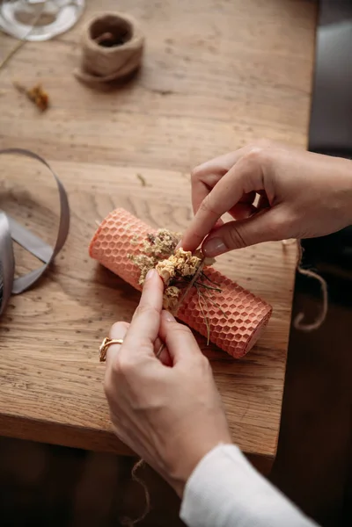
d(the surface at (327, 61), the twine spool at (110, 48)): 24cm
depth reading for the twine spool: 66cm
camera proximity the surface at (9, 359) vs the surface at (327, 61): The surface at (9, 359)
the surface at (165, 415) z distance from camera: 49cm
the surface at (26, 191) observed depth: 64cm
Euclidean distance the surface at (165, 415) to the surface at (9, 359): 14cm
